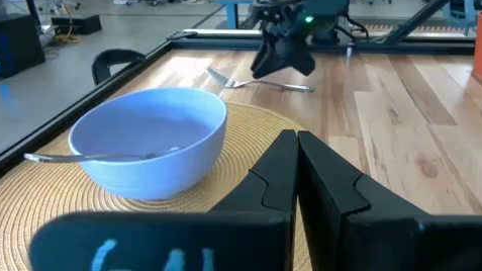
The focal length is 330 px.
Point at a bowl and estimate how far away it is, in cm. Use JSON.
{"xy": [155, 119], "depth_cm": 41.3}
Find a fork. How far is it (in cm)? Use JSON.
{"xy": [231, 84], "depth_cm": 63.6}
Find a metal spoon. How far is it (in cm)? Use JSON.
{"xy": [65, 159], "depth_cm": 26.3}
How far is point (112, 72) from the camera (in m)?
0.682
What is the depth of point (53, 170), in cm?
40.2
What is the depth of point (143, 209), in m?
0.336
